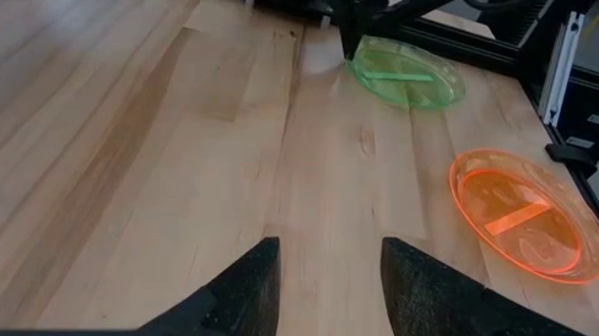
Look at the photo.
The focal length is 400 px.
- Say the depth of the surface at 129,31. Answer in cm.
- 43.7 cm.
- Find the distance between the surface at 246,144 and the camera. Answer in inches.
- Depth: 14.0 in.
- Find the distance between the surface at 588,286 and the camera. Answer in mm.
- About 336 mm.
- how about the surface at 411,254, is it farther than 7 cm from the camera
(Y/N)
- Y.
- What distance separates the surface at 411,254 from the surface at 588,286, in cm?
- About 34.2 cm, straight-line.
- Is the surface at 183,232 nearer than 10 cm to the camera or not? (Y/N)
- N.
